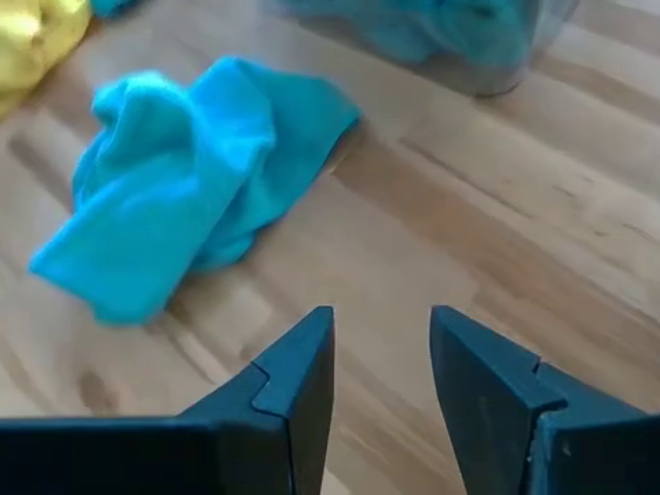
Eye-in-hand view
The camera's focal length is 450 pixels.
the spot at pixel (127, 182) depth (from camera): 10.7 inches
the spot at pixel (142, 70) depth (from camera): 14.6 inches
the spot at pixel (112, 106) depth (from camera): 11.4 inches
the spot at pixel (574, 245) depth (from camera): 9.5 inches
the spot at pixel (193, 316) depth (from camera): 11.1 inches
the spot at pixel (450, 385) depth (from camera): 3.5 inches
